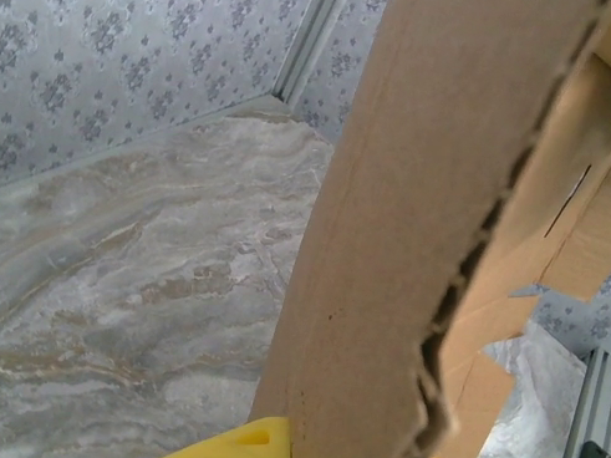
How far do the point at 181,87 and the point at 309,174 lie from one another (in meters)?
0.239

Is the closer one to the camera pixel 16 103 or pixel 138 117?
pixel 16 103

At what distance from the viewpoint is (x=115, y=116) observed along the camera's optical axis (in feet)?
2.116

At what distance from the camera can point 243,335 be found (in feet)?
1.817

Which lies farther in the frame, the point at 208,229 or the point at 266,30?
the point at 266,30

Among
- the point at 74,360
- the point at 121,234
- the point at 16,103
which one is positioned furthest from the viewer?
the point at 121,234

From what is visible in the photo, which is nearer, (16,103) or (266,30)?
(16,103)

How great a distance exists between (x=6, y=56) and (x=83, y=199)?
178 millimetres

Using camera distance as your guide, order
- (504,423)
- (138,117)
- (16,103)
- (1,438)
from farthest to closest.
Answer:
(138,117) > (504,423) > (16,103) > (1,438)

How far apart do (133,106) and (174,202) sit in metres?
0.145

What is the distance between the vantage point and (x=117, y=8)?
1.738ft

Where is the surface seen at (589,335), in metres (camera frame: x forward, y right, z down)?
(0.827, 0.479, 0.180)

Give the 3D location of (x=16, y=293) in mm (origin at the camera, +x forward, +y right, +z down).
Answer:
(474, -290, 64)

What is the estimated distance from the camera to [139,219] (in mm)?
600

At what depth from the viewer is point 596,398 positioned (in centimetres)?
74.2

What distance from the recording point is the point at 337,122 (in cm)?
94.9

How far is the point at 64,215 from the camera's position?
0.557 metres

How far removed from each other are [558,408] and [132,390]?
0.586m

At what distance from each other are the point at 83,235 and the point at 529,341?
26.08 inches

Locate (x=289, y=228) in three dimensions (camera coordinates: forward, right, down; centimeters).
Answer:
(70.3, -2.4, 0.0)

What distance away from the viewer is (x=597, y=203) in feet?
1.187

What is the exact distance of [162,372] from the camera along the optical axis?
48.4 centimetres

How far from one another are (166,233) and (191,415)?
0.761 ft
